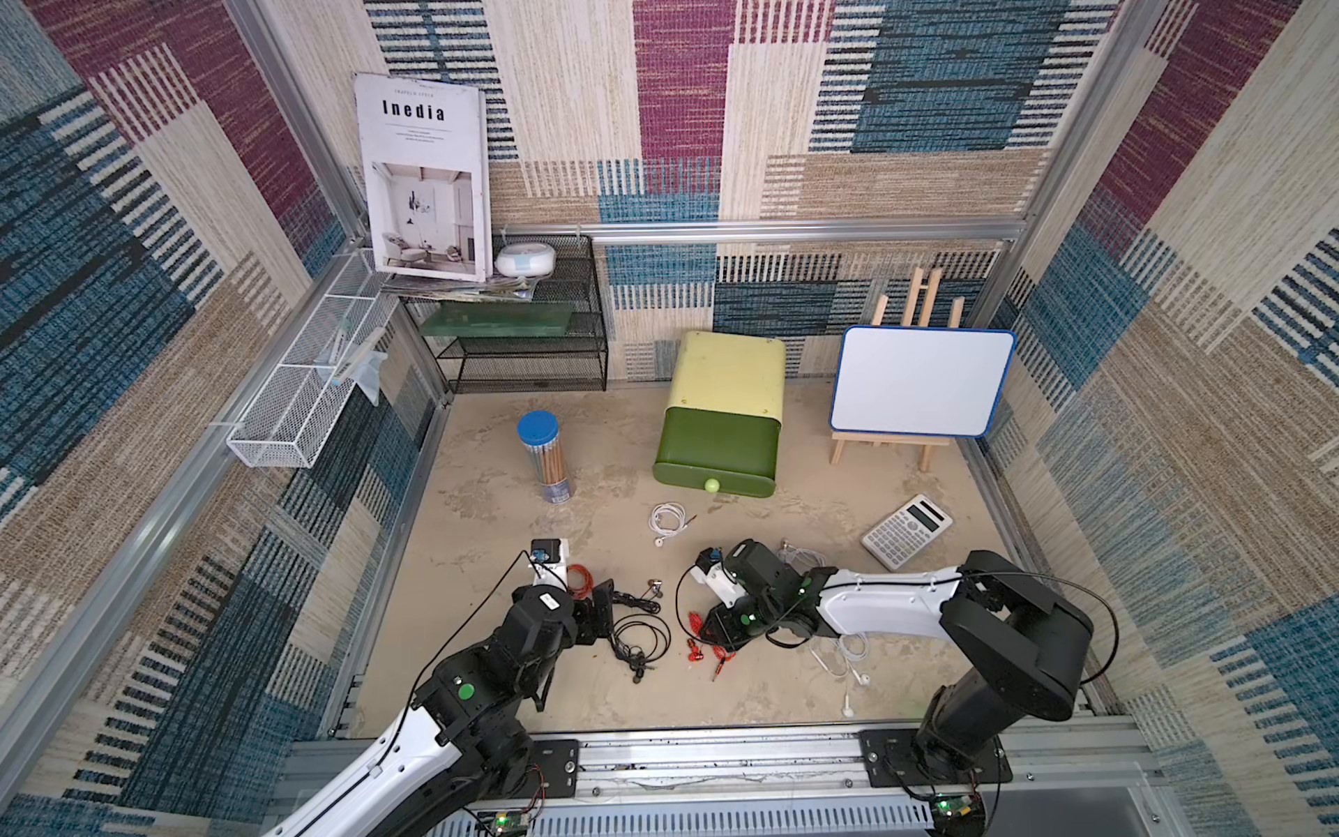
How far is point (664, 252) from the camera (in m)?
1.01
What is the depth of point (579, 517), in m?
1.01
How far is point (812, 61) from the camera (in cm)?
76.6
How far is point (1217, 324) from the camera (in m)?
0.64
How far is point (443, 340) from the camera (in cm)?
115.4
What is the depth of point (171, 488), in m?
0.58
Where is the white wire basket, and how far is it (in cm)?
(339, 349), 80.2 cm
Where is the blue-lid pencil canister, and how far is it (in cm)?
(539, 430), 89.0 cm
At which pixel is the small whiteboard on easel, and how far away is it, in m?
(925, 383), 0.956 m
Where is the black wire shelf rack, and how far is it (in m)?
(539, 324), 0.955 m
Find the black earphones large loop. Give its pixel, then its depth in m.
(637, 639), 0.867 m
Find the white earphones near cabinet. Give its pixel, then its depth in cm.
(667, 518), 100.4 cm
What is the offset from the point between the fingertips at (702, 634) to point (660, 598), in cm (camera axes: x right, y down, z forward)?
-7.1, -4.6, 4.2
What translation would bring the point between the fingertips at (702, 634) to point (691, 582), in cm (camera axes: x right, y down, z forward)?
-1.9, -9.3, -3.1
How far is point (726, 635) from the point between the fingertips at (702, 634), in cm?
10.8
